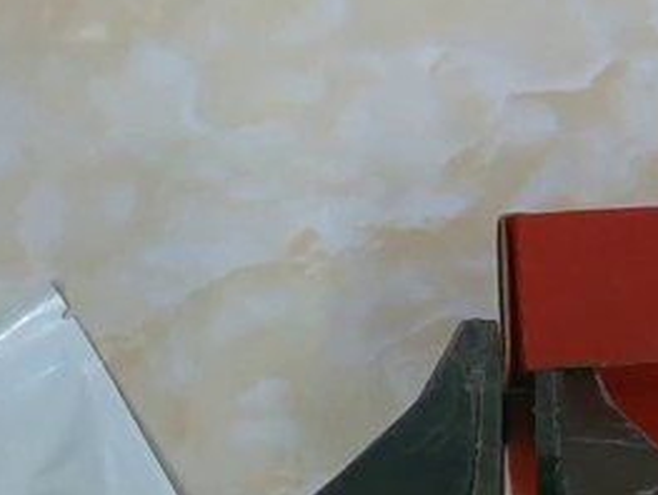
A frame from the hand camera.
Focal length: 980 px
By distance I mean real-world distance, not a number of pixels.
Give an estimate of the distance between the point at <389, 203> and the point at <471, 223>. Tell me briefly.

Approximately 0.7 inches.

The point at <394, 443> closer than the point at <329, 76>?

Yes

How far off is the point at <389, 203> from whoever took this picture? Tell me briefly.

8.4 inches.

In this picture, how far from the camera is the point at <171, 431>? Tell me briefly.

Somewhere near 8.1 inches.

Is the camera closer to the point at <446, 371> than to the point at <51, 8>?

Yes

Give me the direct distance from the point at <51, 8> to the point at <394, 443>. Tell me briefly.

Around 6.9 inches.

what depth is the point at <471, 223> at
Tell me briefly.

It's 8.3 inches away.

